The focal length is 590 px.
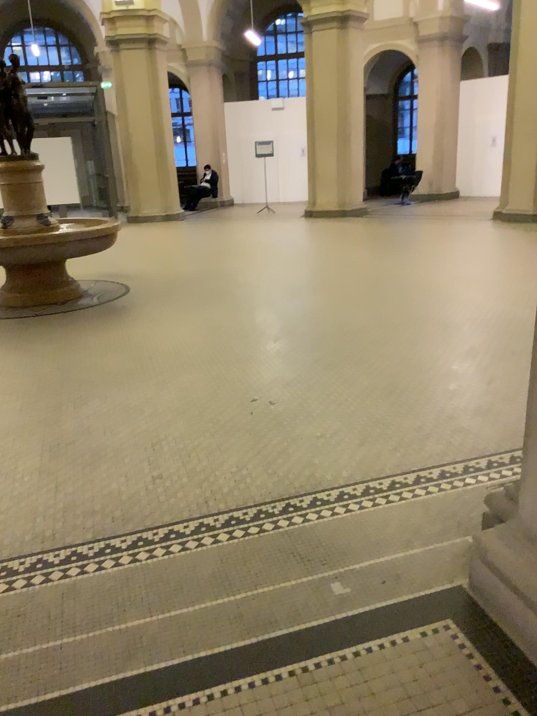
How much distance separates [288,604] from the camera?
76.9 inches

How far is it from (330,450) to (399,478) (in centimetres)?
42

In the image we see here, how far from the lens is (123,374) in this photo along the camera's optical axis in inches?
164

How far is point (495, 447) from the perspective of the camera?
289cm

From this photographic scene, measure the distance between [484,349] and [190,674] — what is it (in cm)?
325

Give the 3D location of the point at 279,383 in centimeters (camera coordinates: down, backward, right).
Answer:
(22, -386, 8)

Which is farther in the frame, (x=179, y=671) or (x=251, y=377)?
(x=251, y=377)

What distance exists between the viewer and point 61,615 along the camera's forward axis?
6.40ft

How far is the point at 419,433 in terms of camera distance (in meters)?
3.08

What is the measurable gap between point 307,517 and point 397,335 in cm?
253

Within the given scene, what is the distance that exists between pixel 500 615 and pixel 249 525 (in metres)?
0.98

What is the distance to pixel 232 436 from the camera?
3.17m

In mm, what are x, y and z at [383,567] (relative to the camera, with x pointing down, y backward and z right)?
(771, -2096, 410)

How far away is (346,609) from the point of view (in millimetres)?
1910

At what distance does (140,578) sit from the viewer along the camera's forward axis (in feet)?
6.91

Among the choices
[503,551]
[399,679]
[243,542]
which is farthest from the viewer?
[243,542]

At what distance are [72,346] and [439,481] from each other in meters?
3.29

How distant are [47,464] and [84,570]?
929 millimetres

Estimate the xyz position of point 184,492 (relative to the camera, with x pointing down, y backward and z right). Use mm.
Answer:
(637, -2654, -371)

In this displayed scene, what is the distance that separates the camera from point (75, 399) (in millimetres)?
3762

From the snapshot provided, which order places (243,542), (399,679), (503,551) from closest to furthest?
1. (399,679)
2. (503,551)
3. (243,542)

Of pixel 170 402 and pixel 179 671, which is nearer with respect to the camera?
pixel 179 671
